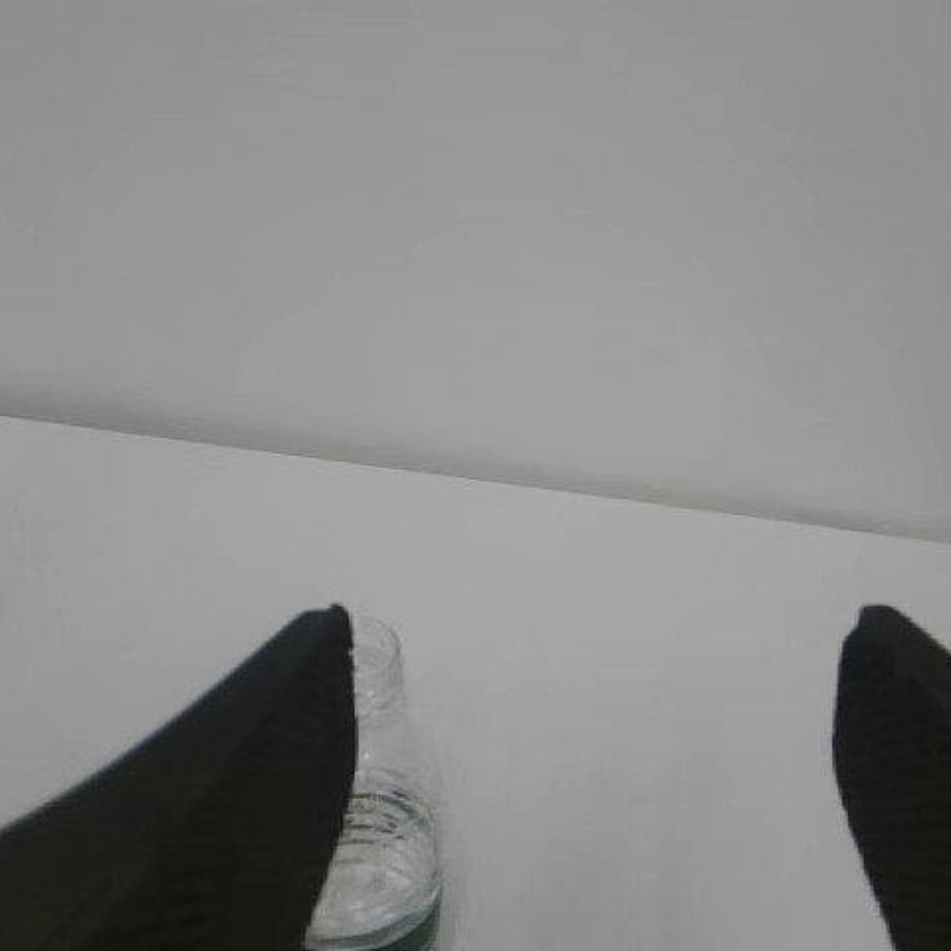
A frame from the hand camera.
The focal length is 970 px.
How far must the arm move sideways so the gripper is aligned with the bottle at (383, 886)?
Close to 61 millimetres to the left.
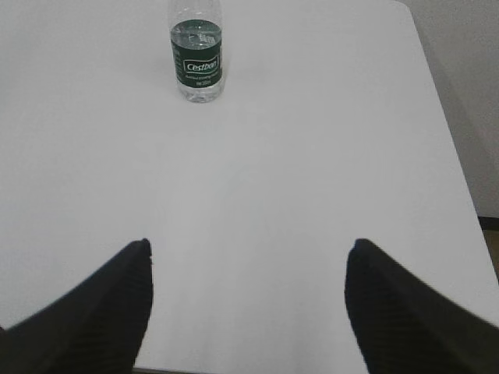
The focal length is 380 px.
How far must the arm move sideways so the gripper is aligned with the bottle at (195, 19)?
Close to 48 millimetres to the left.
